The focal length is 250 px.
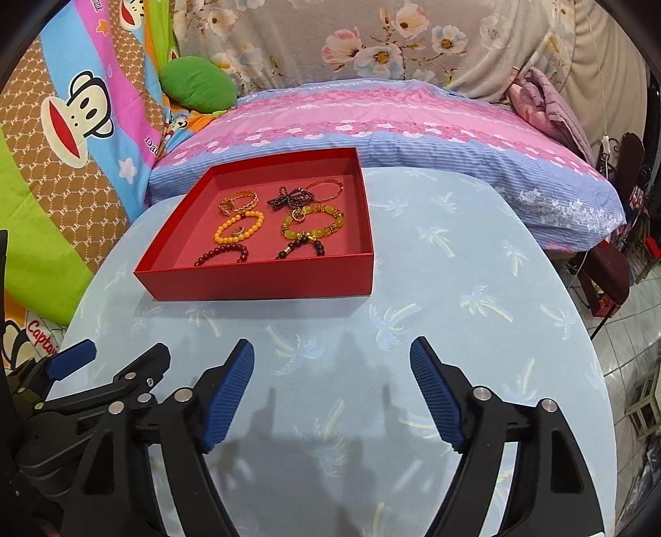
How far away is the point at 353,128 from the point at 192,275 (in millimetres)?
434

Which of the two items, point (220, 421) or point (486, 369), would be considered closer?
point (220, 421)

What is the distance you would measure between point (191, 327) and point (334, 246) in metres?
0.17

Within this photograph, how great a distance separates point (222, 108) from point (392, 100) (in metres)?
0.62

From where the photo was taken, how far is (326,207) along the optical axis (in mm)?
311

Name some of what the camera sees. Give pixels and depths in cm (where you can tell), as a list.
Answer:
- floral cloth [413, 37]
- light blue table [454, 298]: 21.6 cm
- green cushion [198, 84]: 62.5 cm
- red tray [260, 283]: 21.4 cm
- tiled floor [632, 359]

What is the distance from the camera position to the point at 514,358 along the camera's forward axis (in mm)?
168

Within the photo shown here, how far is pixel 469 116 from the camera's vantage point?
23.23 inches

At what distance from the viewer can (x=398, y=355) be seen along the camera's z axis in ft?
0.62

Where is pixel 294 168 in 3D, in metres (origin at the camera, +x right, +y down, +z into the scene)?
(-0.059, -0.172, 0.374)

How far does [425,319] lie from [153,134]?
71.9 centimetres

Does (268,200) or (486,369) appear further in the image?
(268,200)

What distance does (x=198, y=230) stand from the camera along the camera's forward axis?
1.065 ft

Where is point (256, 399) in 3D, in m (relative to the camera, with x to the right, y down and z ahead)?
(-0.057, 0.092, 0.173)

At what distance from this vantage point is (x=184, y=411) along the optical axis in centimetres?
6.6

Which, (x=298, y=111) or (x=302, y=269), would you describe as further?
(x=298, y=111)

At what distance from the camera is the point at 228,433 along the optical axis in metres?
0.15

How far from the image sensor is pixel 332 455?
14.3 cm
